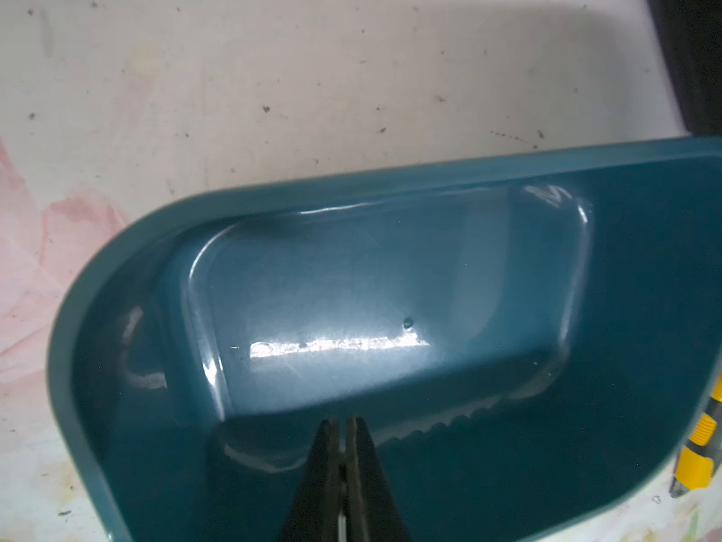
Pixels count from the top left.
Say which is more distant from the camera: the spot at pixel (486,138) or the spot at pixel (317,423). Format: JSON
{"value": "spot at pixel (317,423)"}
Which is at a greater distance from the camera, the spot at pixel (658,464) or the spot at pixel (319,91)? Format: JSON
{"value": "spot at pixel (658,464)"}
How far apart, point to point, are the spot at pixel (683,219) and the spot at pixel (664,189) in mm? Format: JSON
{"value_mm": 15}
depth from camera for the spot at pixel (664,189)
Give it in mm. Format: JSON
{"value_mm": 136}
